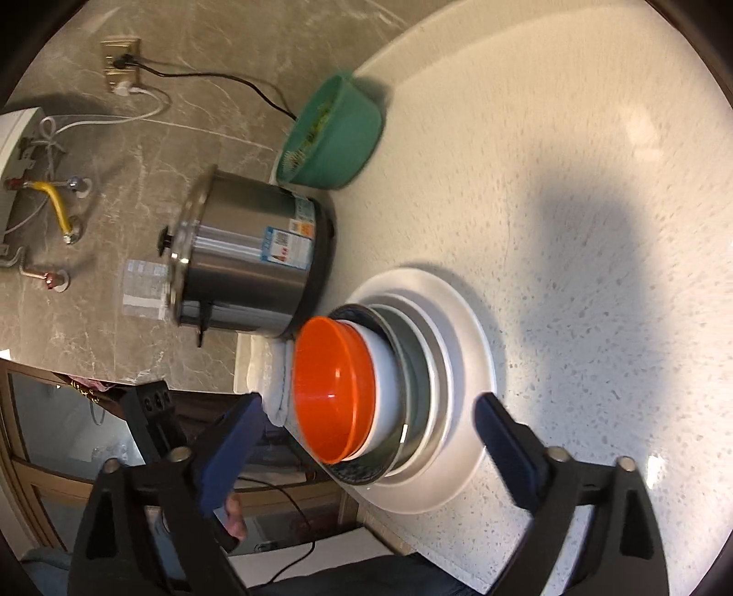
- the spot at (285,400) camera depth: 17.6 inches.
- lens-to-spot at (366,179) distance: 13.7 inches.
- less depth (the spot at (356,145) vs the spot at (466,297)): The spot at (466,297).
